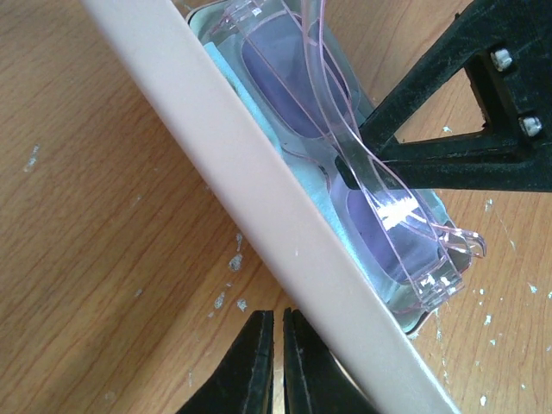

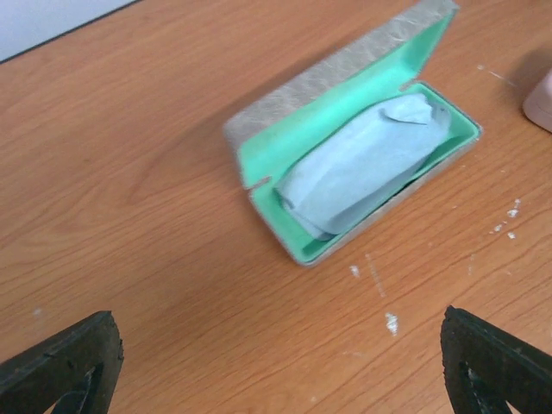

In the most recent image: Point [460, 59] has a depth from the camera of 281 mm.
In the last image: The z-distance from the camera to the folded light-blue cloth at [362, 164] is 249 mm.
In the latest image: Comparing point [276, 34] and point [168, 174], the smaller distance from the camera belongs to point [168, 174].
